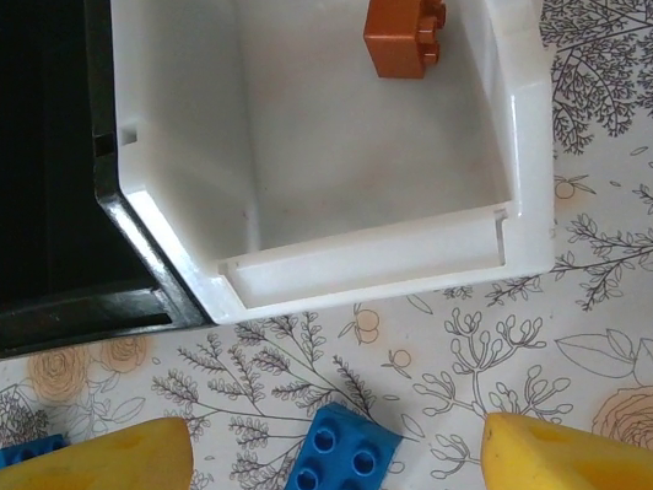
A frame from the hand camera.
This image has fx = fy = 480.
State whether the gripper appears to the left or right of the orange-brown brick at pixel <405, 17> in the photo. left
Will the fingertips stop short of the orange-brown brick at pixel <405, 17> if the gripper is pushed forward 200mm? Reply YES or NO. NO
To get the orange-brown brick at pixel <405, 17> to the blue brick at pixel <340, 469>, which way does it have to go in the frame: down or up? down
